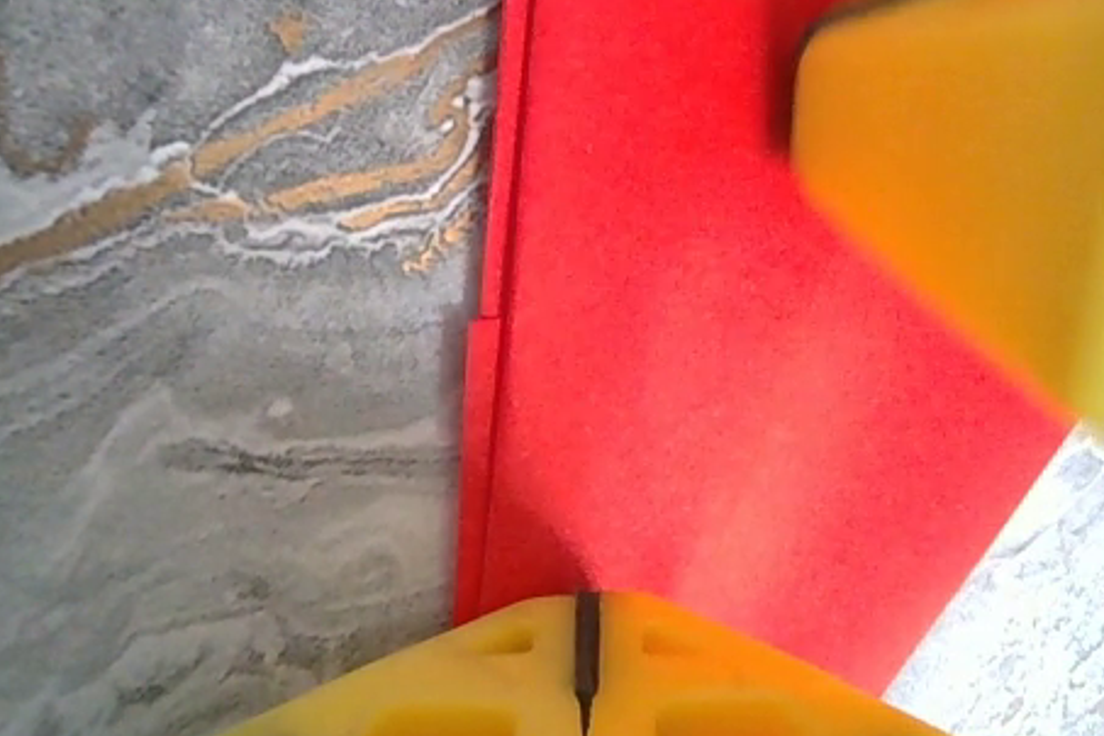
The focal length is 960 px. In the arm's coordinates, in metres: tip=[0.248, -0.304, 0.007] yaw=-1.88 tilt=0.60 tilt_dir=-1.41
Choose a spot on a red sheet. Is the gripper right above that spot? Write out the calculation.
Red sheet: at (720, 422)
Where the gripper would land: (573, 644)
Error right in the image ≈ 0.017 m
Error up in the image ≈ 0.020 m
Image right, in the arm's axes = (cos(yaw), sin(yaw)) = (cos(-1.88), sin(-1.88)) = (-0.304, -0.953)
Image up, in the arm's axes = (-sin(yaw), cos(yaw)) = (0.953, -0.304)
Move = error right * image right + error up * image up = 0.017 * (-0.304, -0.953) + 0.020 * (0.953, -0.304) = (0.014, -0.022) m
New position = tip + move = (0.248, -0.304) + (0.014, -0.022) = (0.262, -0.326) m
Distance to move = sqrt(0.014^2 + (-0.022)^2) = 0.026 m
Lined up (within 0.02 m)? 0.026 >= 0.02, so no
